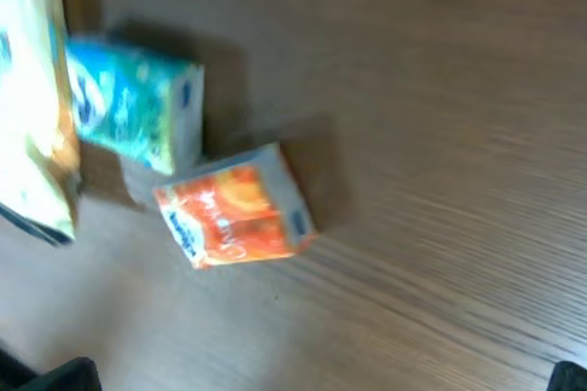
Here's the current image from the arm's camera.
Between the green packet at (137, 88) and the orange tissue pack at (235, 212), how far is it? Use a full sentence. The green packet at (137, 88) lies at a distance from the orange tissue pack at (235, 212) of about 2.9 in.
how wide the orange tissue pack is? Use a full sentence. A grasp on the orange tissue pack requires a jaw opening of about 2.0 in.
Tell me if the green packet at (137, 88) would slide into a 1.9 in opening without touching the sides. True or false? False
